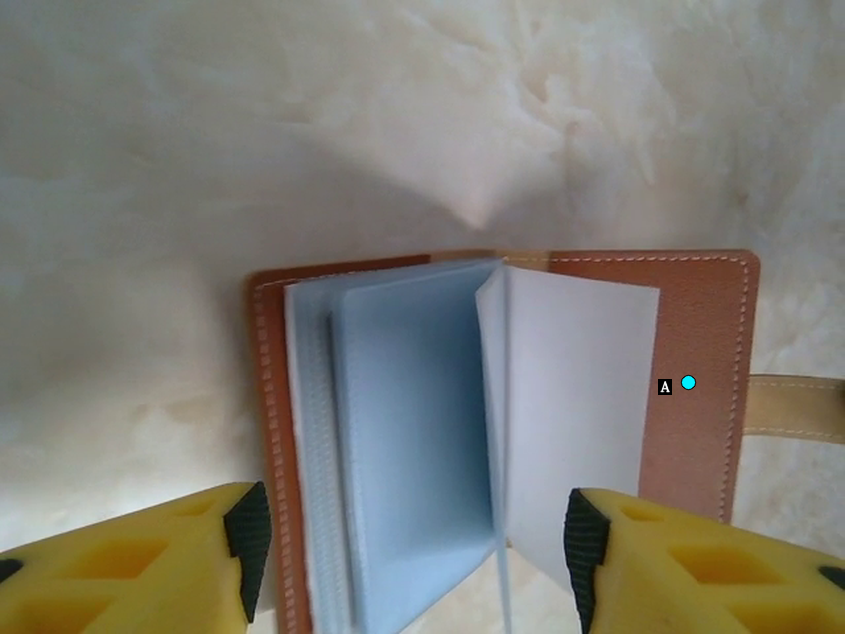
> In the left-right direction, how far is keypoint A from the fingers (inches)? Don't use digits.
right: three inches
